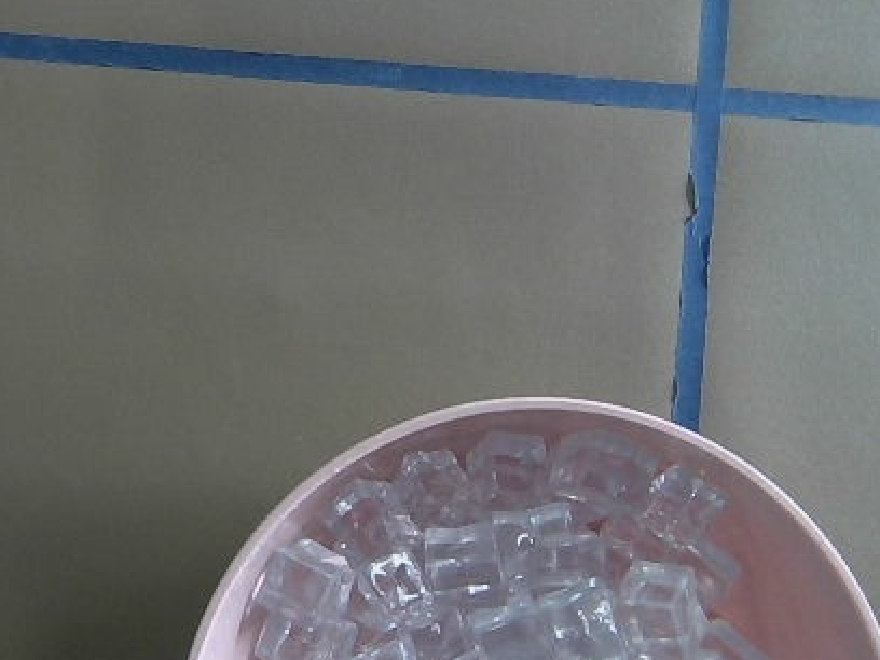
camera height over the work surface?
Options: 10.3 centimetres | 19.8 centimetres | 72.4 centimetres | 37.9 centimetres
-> 37.9 centimetres
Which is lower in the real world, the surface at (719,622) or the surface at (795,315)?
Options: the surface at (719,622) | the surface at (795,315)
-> the surface at (795,315)
